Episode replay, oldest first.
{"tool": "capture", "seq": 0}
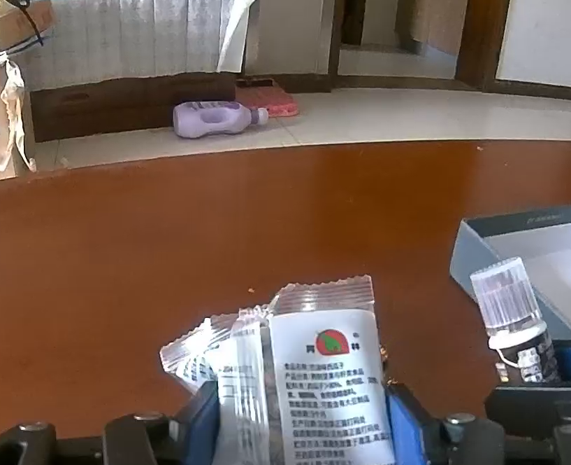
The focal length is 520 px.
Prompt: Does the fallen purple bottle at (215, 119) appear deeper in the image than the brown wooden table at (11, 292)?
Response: Yes.

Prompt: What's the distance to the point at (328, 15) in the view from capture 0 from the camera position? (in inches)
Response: 88.9 inches.

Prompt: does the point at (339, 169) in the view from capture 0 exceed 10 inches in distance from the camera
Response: Yes.

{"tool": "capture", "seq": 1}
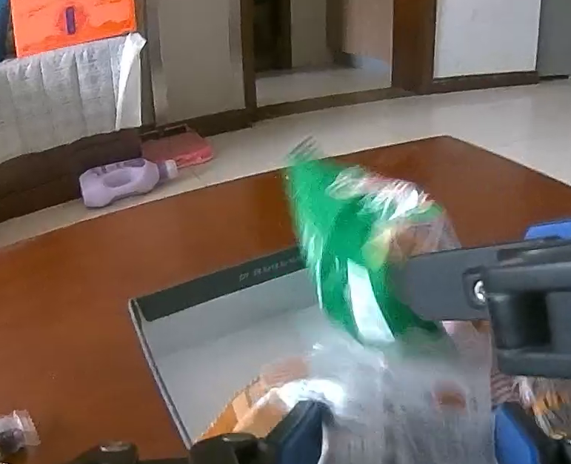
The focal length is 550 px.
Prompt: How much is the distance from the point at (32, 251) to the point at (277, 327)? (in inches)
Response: 10.1 inches.

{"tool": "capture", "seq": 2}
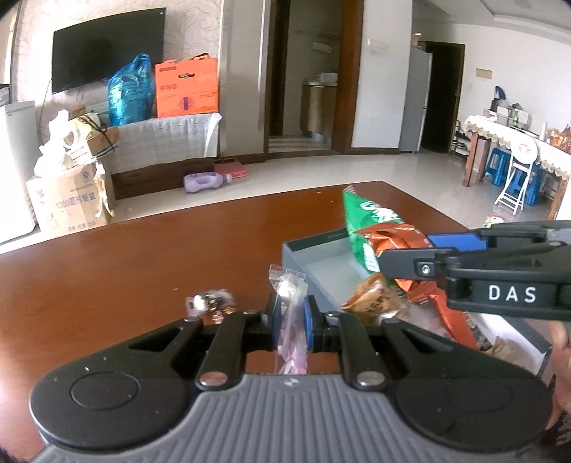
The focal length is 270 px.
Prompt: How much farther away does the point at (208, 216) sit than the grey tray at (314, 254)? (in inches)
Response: 4.3 inches.

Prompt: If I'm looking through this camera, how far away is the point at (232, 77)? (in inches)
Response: 73.8 inches.

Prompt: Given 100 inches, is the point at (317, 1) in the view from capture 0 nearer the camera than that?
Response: Yes.

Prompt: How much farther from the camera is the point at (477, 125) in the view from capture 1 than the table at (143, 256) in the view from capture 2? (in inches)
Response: 81.4 inches.

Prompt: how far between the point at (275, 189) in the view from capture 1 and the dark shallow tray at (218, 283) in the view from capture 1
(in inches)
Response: 8.7 inches.

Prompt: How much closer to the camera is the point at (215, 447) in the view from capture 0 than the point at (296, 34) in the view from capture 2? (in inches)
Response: 115.9 inches.

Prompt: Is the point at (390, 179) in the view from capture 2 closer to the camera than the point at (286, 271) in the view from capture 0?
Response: No.

